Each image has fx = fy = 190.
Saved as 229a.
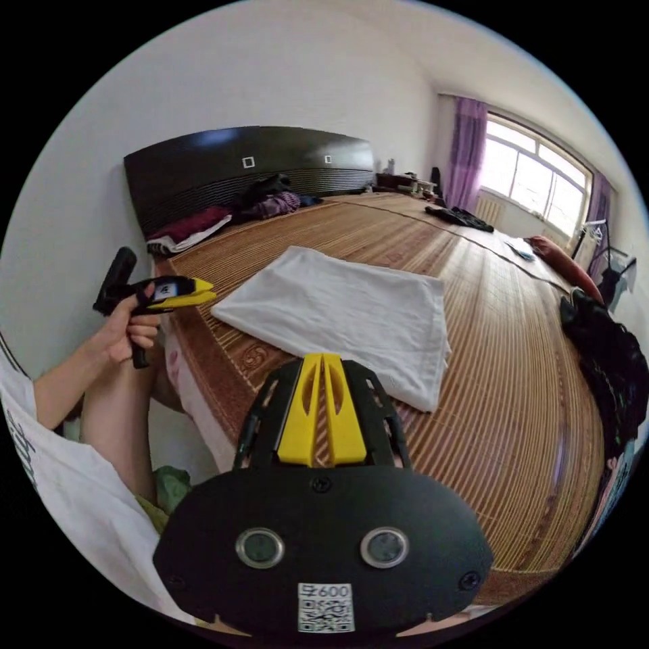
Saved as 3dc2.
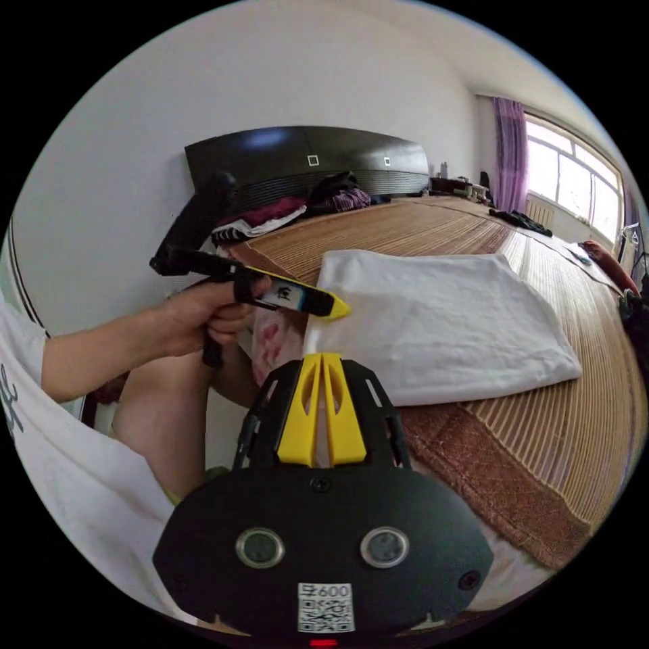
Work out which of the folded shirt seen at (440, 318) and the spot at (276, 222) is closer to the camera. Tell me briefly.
Going with the folded shirt seen at (440, 318).
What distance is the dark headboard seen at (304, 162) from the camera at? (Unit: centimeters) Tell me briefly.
Around 141.1cm.
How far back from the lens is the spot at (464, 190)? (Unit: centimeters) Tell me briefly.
About 209.4cm.
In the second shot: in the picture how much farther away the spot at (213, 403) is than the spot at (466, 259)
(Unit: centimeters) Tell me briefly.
81.4cm farther.
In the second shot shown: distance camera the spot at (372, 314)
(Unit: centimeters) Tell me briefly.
Roughly 36.5cm from the viewpoint.
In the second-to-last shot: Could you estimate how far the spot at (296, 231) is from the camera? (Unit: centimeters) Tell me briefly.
That's 97.8cm.
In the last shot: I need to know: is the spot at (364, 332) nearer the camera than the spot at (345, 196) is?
yes
